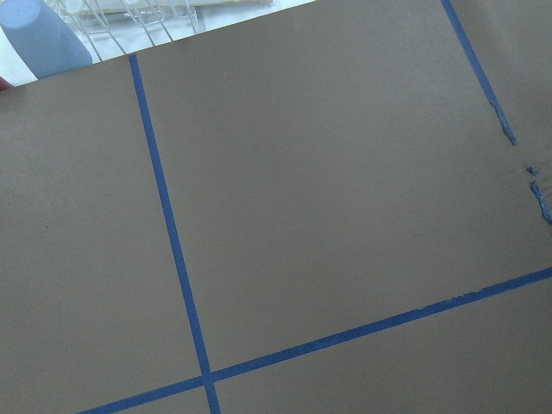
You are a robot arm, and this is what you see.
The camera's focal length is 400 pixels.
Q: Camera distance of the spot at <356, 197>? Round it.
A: 46 cm
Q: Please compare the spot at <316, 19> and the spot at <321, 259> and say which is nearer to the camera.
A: the spot at <321, 259>
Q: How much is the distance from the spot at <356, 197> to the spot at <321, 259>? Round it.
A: 8 cm
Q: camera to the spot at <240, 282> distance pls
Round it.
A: 44 cm
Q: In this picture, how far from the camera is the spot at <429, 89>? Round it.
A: 48 cm
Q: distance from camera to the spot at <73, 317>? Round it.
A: 44 cm
